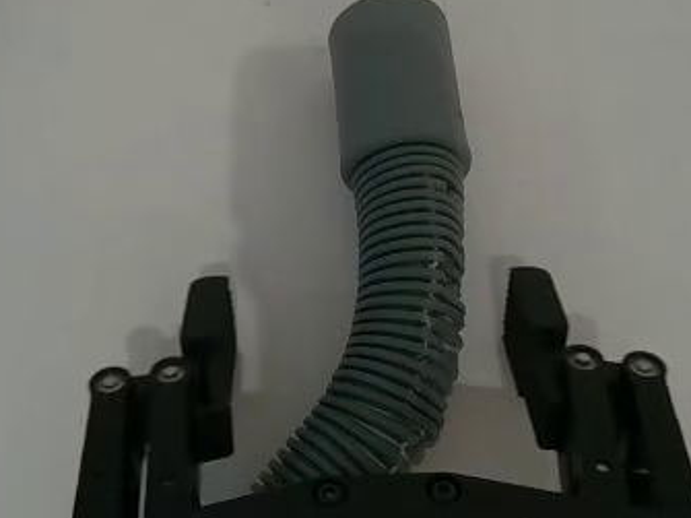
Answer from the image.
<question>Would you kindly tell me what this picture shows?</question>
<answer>It shows a bent, worn-looking grey corrugated hose on a plain pale surface, seen from above with a black two-fingered gripper reaching in from the bottom.</answer>
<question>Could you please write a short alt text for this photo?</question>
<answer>A grey ribbed hose with a smooth end cuff lies between the open black jaws of a gripper.</answer>
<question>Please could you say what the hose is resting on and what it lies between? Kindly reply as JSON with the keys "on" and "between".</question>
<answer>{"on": "a plain pale surface", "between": "the two black gripper fingers"}</answer>
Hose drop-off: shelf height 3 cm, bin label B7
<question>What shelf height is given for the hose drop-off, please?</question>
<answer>3 cm</answer>
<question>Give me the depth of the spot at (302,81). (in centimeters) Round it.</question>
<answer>18cm.</answer>
